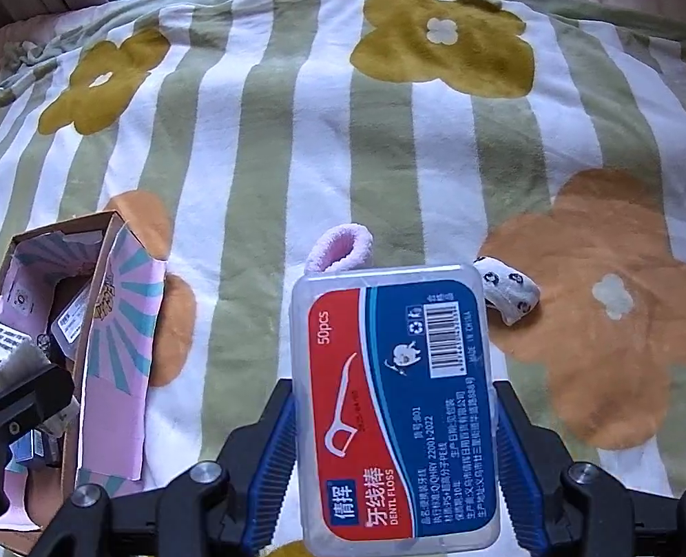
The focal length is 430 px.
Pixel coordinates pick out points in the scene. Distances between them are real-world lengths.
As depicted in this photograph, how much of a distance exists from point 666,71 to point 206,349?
0.751m

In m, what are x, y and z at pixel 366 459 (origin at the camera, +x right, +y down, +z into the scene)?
(0.005, 0.044, 0.096)

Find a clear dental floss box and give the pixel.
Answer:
(395, 407)

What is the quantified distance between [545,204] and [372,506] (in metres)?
0.387

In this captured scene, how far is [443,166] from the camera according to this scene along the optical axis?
42.4cm

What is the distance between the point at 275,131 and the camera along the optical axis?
1.560 feet

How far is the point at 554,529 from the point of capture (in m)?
0.061

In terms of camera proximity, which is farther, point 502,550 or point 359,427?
point 502,550

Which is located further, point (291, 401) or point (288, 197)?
point (288, 197)

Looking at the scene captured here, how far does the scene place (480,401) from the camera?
96mm

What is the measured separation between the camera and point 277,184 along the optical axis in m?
0.458

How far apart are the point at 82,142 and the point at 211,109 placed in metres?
0.222

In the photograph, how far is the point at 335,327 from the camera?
0.351 ft

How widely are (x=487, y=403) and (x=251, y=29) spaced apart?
66.2 cm

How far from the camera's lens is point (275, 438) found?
92 mm

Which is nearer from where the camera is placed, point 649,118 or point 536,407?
point 536,407

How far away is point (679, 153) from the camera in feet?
1.106

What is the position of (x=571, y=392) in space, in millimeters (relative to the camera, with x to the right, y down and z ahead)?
(195, 99, 316)
